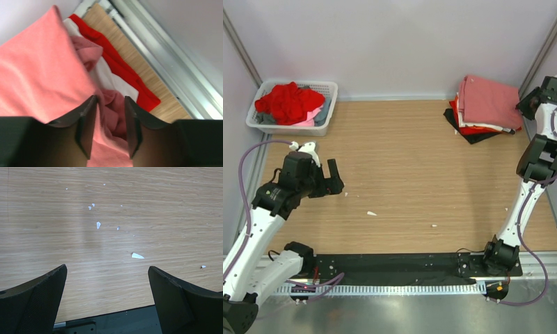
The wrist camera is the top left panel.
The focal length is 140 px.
Question: Distance of the salmon-pink tee located at <38, 66> relative to the metal frame rail located at <163, 59>?
Answer: Roughly 18.6 centimetres in a straight line.

Question: Of the two, the point at <208, 99> and the salmon-pink tee located at <38, 66>, which is closest to the camera?
Answer: Looks like the salmon-pink tee located at <38, 66>.

Question: Could you estimate how far the metal frame rail located at <163, 59> is from the camera?
Answer: The camera is 22.6 centimetres from the metal frame rail located at <163, 59>.

Question: Depth check: is the point at <131, 134> in front of the point at <52, 160> from the camera's point of view? Answer yes or no.
Answer: No

Question: How far away from the viewer does the point at <177, 29> sit?
Answer: Its depth is about 22.5 centimetres.

Question: Give me the depth of the point at <164, 8>.
Answer: It's 22.8 centimetres away.

